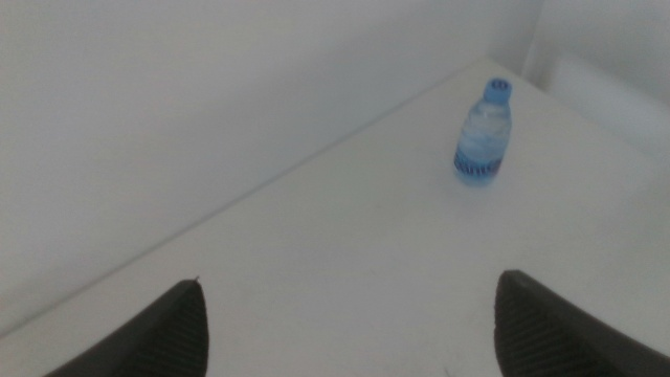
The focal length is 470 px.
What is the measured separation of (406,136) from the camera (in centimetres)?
79.5

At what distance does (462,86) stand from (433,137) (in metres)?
0.144

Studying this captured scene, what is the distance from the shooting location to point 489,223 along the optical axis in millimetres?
665

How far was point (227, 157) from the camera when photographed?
64.5 centimetres

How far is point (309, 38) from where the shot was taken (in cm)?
60.3

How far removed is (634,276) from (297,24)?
1.696 feet

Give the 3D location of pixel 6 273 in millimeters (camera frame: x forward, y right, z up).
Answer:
(536, -370, -96)

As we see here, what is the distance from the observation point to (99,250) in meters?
0.603

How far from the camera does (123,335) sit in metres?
0.089

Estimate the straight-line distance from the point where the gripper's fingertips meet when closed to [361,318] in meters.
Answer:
0.499

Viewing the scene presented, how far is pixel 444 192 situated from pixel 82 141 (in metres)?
0.481

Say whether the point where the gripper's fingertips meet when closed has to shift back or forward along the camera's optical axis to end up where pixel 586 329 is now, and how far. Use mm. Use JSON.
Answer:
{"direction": "back", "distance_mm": 33}

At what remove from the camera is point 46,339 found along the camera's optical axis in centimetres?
59.4

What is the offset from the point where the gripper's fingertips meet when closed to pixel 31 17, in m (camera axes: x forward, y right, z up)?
(0.271, -0.254, 0.172)

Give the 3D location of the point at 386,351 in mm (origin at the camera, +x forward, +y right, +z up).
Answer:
(568, 61, -194)

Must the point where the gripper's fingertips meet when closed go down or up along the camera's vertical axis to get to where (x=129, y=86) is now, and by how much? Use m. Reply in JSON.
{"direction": "up", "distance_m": 0.136}

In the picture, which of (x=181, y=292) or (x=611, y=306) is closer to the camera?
(x=181, y=292)

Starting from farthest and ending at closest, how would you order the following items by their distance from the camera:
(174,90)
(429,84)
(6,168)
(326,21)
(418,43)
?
(429,84) > (418,43) > (326,21) > (174,90) > (6,168)

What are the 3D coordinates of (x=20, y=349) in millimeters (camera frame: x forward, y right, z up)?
(588, -390, -199)

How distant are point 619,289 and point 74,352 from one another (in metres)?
0.667

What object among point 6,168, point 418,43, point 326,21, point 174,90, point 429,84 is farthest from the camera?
point 429,84

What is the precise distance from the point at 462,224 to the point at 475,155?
10.1 cm

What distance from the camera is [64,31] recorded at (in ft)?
1.357

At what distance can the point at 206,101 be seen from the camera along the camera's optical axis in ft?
1.842

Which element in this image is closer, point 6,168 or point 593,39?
point 6,168

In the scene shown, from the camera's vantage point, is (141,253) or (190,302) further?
(141,253)

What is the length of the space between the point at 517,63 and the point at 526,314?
1.006m
